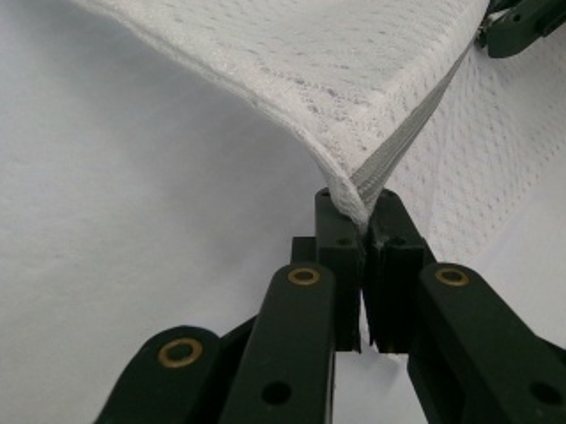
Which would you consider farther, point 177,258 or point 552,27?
point 552,27

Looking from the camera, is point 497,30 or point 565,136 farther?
point 565,136

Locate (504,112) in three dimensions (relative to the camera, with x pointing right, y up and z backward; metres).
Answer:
(0.114, 0.052, -0.188)

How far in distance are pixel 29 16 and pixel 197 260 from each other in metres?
0.090

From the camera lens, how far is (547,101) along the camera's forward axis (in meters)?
0.204

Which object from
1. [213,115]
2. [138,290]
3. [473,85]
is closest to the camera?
[138,290]

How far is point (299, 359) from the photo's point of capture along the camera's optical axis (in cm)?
5.4

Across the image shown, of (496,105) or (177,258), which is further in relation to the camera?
(496,105)

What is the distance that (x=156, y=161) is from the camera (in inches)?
4.90

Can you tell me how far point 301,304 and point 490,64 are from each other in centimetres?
19.1

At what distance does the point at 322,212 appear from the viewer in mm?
94

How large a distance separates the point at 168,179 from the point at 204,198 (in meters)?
0.012

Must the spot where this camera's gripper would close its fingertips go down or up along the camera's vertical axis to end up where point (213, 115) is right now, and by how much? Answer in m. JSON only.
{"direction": "up", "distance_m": 0.041}

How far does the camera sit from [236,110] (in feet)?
0.452

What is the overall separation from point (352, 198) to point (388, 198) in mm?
14

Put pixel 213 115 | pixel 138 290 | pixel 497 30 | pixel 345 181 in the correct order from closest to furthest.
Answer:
pixel 345 181, pixel 138 290, pixel 213 115, pixel 497 30

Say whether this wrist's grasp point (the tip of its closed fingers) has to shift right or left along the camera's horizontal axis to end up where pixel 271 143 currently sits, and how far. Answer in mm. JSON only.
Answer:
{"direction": "left", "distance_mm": 23}

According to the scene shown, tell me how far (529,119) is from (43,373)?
0.762 ft

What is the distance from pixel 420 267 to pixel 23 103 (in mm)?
118

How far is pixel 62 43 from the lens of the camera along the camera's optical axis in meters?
0.124

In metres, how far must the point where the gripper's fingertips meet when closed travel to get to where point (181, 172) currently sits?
0.057

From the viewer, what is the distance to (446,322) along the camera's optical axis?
0.060 metres

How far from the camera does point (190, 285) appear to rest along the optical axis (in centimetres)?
11.8

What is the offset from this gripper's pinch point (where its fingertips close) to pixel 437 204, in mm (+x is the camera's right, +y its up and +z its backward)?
(47, 11, -46)

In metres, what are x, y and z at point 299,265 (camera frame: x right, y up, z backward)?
(0.003, -0.011, -0.076)

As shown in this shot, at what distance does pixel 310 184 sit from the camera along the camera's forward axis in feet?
0.447

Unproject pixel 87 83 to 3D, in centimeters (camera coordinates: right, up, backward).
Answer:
(-6.0, 4.0, -12.4)
